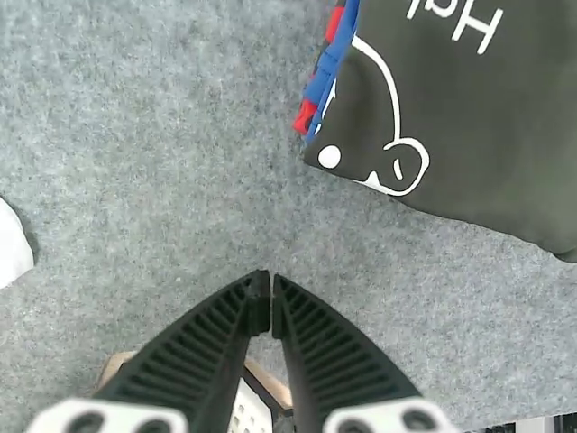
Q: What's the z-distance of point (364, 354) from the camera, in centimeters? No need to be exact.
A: About 10 cm.
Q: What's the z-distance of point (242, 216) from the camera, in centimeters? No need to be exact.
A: About 24 cm.
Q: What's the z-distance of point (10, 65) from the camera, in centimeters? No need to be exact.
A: About 21 cm.
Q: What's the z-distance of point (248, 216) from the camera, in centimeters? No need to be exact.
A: About 24 cm.
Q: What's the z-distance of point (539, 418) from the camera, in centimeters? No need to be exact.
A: About 29 cm.
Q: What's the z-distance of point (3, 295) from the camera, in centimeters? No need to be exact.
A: About 24 cm.
